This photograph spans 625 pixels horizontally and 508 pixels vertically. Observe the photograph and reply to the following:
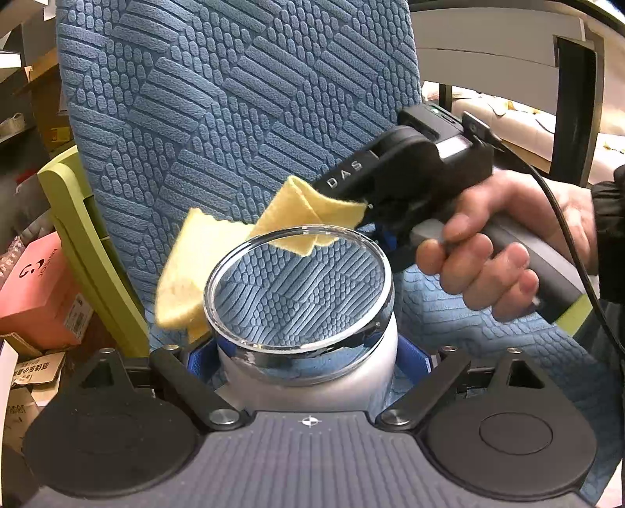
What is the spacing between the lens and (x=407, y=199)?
16.1 cm

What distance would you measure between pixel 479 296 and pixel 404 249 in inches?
2.29

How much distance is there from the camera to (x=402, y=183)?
151mm

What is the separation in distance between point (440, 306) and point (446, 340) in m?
0.04

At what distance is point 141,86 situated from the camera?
0.18 meters

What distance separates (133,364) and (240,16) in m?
0.26

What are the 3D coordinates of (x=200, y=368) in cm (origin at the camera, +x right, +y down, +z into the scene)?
(-4.2, 4.1, 10.3)

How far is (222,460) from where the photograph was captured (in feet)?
0.15

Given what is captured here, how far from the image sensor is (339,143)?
0.27 m

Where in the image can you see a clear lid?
[299,291]

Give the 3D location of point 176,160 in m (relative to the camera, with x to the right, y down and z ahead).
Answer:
(-0.110, -0.085, 0.214)

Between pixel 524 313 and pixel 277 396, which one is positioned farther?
pixel 524 313

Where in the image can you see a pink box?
(39,289)

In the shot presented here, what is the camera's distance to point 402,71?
0.25 m

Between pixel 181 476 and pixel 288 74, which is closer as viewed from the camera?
pixel 181 476

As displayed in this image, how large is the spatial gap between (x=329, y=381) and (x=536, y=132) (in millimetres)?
1659

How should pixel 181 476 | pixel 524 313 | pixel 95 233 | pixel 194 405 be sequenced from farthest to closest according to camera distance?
pixel 95 233, pixel 524 313, pixel 194 405, pixel 181 476

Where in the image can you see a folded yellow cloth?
[309,219]

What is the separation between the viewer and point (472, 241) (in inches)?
5.81

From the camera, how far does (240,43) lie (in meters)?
0.19

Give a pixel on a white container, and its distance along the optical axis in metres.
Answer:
[313, 375], 0.090 metres
